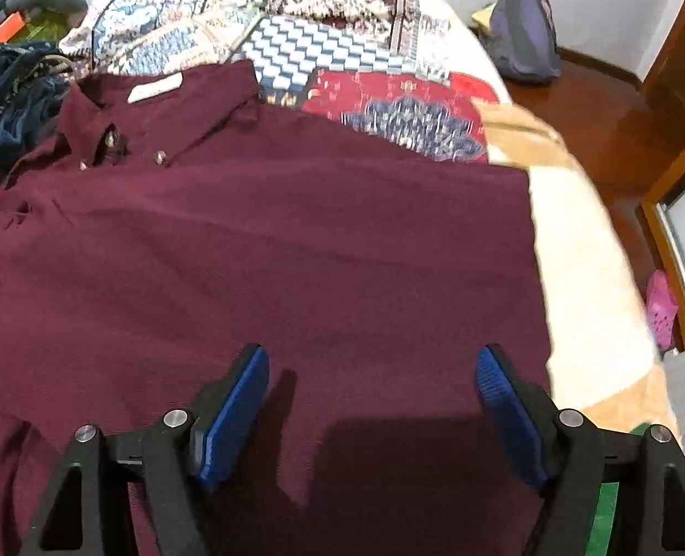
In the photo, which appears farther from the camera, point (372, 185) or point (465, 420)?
point (372, 185)

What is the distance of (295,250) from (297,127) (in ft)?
0.37

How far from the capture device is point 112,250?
0.538ft

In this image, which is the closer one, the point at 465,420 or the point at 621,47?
the point at 465,420

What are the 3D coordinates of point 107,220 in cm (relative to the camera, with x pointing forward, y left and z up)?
(17.4, 14.9, 3.4)

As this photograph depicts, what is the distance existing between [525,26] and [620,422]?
1418 millimetres

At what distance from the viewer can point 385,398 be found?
0.449 ft

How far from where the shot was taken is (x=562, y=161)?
0.25 m

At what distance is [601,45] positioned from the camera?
103.9 centimetres

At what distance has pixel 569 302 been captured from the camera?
0.18 meters

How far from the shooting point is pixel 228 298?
0.16 metres

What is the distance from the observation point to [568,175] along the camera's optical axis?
9.31 inches

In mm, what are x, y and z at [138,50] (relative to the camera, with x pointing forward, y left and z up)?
(316, 282, 298)

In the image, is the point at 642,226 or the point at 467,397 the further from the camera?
the point at 642,226

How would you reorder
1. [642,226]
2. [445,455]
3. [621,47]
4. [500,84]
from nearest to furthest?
[445,455]
[500,84]
[642,226]
[621,47]

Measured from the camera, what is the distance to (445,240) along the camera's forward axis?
7.02 inches

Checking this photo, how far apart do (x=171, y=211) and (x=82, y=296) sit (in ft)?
0.24

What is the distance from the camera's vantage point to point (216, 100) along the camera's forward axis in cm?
22.7

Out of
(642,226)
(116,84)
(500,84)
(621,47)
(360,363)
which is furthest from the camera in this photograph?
(621,47)

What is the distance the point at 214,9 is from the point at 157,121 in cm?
38.9

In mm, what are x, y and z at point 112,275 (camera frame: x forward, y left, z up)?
(156, 127, 0)

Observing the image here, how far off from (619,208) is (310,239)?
1120 millimetres

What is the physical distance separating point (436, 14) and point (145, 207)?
0.49 m
